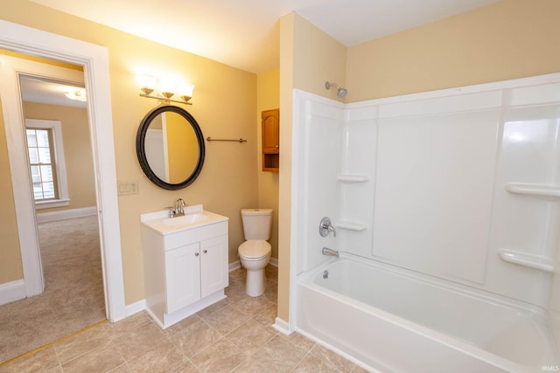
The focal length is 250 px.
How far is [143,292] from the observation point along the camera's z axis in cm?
227

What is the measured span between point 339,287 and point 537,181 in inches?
64.5

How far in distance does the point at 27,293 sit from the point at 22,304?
0.14 m

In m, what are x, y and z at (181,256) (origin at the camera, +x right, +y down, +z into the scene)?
(-0.81, 0.58, 2.04)

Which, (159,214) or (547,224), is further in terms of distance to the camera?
(159,214)

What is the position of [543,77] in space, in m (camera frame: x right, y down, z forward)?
(1.61, -0.67, 1.51)

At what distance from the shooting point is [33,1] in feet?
5.25

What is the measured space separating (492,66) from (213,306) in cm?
294

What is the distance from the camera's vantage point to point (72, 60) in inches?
70.7

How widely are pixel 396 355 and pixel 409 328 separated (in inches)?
8.3

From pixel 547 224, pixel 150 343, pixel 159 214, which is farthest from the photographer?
pixel 159 214

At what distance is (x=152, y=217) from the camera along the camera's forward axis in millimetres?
2281

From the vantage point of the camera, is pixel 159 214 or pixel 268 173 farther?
pixel 268 173

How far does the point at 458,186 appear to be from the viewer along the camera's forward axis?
1.83 m

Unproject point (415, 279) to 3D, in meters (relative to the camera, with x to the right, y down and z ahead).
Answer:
(1.11, 0.77, 2.03)

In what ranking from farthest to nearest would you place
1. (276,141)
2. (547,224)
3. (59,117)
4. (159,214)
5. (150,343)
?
(59,117)
(276,141)
(159,214)
(150,343)
(547,224)

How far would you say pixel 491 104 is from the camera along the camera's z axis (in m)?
1.67

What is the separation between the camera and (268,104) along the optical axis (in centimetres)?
305

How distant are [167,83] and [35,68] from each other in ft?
4.23

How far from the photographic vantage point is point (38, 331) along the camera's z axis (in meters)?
1.96

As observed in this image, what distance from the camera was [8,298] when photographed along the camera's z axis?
233cm

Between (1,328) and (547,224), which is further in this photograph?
(1,328)

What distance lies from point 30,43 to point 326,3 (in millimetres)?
1959
